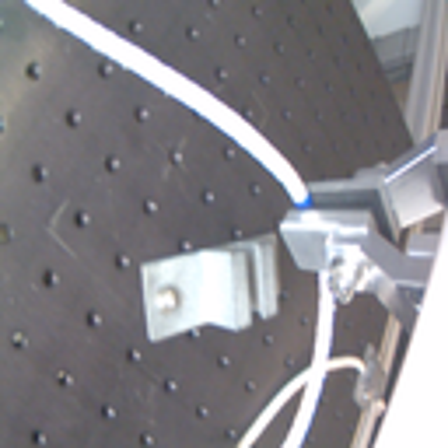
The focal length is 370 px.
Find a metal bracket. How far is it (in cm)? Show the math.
Pixel: (222, 288)
Endpoints: (146, 298), (278, 278)
Apparent size = √((278 - 146)² + (298 - 278)²) = 134 px
Physical size ≈ 6.7 cm
Distance = focal length × physical size / apparent size = 370 × 6.7 / 134 = 18.5 cm
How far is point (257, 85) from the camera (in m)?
0.224
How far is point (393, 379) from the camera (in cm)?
33.1
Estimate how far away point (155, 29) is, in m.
0.183
